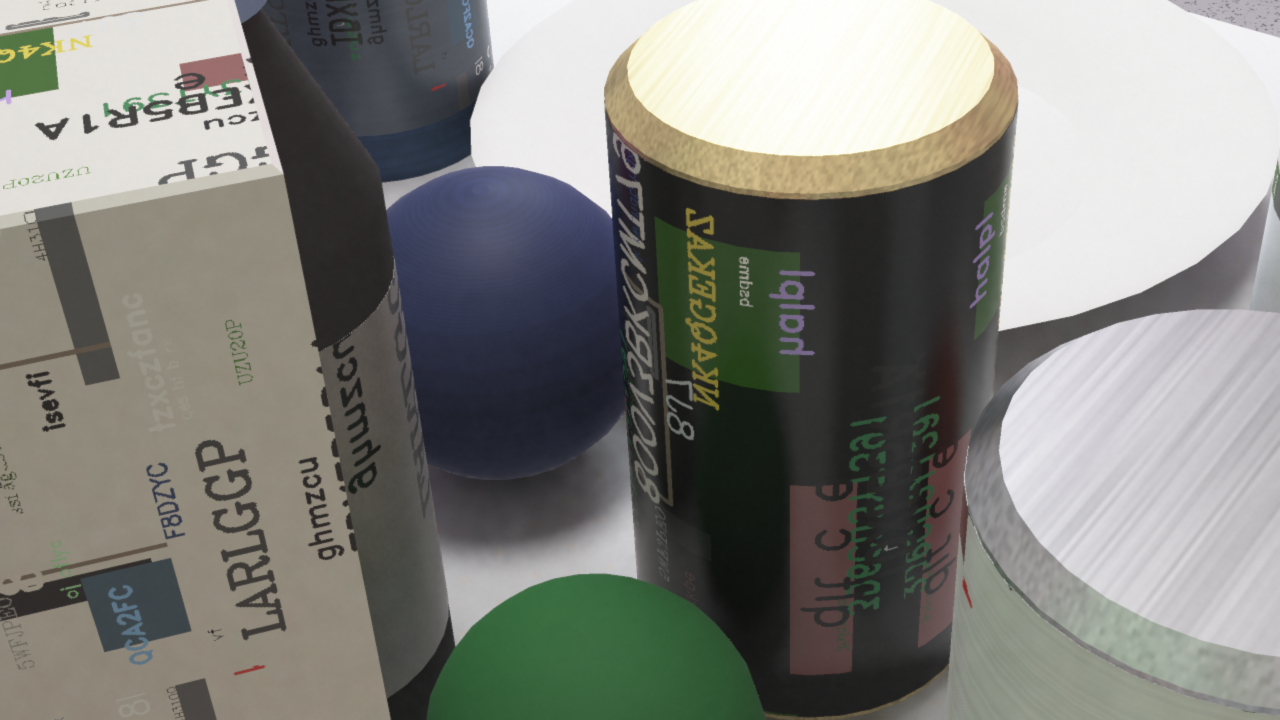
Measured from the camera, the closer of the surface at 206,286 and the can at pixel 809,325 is the surface at 206,286.
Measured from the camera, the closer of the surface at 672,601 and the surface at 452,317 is the surface at 672,601.
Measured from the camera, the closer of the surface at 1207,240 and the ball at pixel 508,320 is the ball at pixel 508,320.
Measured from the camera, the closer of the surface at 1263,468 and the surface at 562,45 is the surface at 1263,468.
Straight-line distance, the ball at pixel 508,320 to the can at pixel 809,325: 9.2 centimetres.
